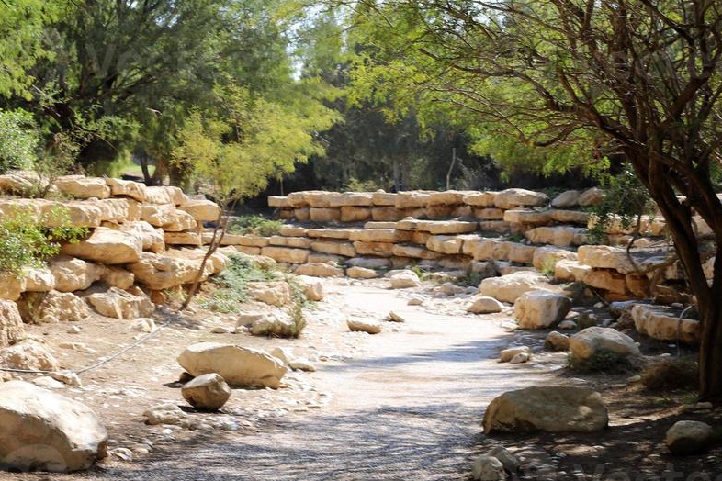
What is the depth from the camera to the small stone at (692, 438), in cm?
651.6
